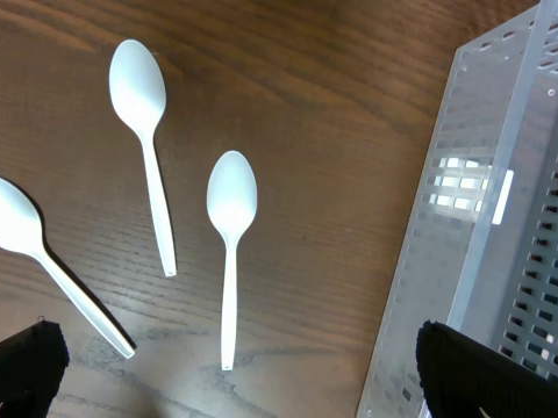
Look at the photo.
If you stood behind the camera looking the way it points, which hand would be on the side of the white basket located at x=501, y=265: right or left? Right
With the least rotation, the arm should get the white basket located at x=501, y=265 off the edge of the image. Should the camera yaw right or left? Left
